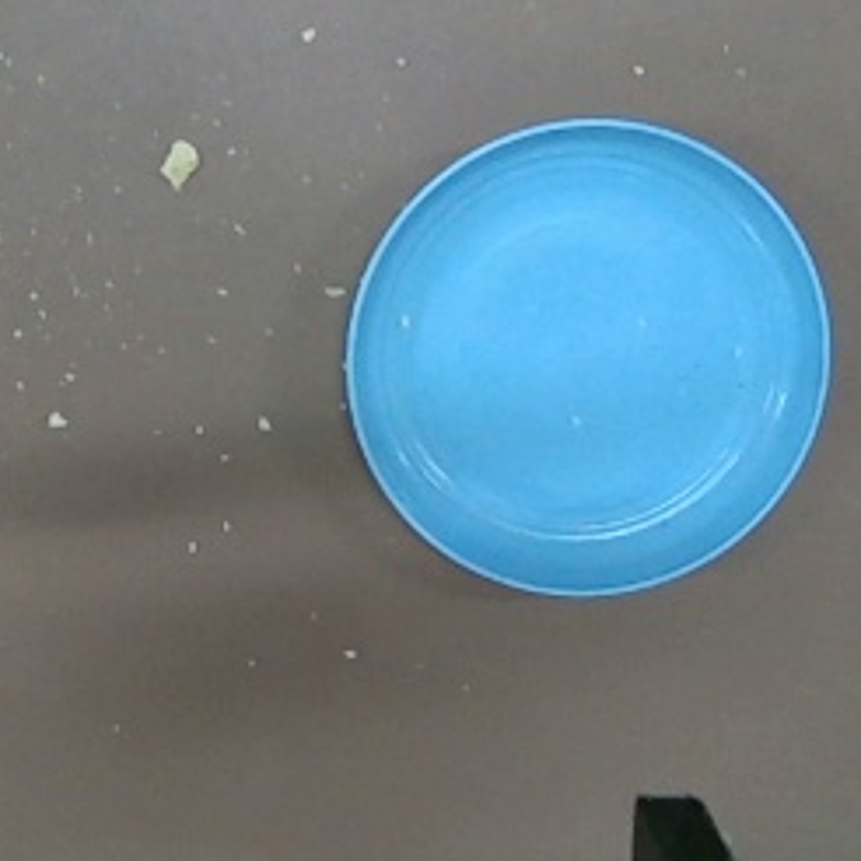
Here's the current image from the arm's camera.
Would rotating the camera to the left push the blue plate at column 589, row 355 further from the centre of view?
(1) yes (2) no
1
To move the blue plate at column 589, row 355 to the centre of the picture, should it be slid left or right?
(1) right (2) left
2
